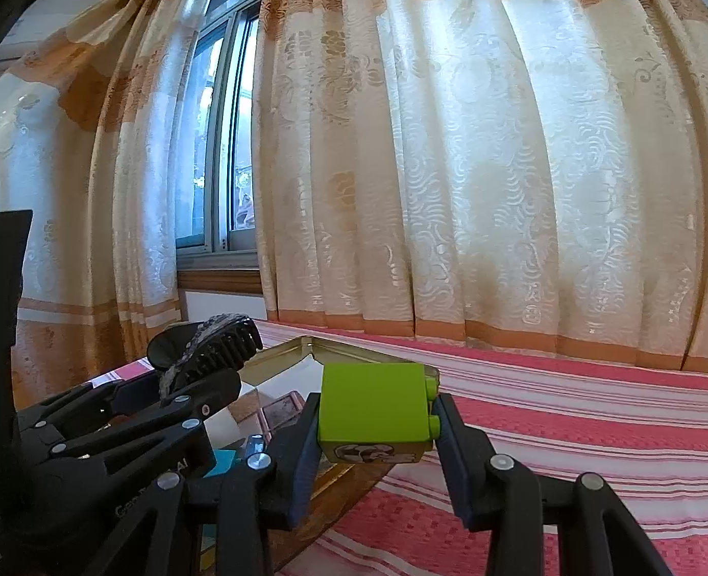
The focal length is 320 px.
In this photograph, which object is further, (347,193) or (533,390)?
(347,193)

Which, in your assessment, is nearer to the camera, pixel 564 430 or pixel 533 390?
pixel 564 430

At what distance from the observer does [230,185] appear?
92.0 centimetres

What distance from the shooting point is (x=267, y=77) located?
1.847 ft

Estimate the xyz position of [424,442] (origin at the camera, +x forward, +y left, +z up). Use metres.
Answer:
(0.092, -0.023, -0.050)

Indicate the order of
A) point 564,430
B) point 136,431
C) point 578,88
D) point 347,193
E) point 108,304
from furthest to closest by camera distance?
point 108,304 > point 347,193 > point 578,88 > point 564,430 > point 136,431

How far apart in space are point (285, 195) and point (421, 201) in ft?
0.892

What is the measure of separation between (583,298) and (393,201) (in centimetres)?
34.0

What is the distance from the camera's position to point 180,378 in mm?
137

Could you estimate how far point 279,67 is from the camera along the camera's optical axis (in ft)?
1.733

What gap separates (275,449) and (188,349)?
10.1cm

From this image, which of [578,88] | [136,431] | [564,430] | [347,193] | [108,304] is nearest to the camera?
[136,431]

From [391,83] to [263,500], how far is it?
1.840ft

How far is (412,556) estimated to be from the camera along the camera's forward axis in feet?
0.446

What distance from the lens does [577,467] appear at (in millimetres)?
185

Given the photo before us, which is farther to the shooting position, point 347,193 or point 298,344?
point 347,193

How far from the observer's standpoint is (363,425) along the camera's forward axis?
9.6 cm

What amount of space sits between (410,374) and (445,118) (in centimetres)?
50.3

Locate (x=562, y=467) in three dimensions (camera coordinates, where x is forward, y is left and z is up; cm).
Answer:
(19.1, -17.8, -15.0)

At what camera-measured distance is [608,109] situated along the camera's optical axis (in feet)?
0.948

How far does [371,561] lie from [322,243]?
1.647 feet

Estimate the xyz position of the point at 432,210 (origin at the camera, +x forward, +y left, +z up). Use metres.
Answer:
(0.455, -0.116, 0.119)

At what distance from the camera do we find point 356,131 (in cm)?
49.0
